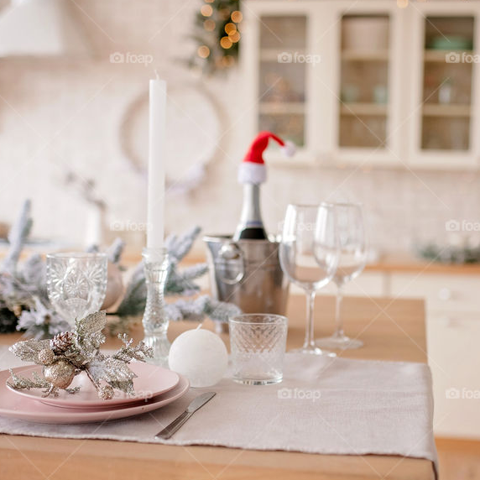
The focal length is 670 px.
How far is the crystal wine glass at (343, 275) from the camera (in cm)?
106.8
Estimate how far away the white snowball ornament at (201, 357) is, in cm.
84.6
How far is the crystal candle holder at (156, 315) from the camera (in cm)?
92.9
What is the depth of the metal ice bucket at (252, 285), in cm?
114.7
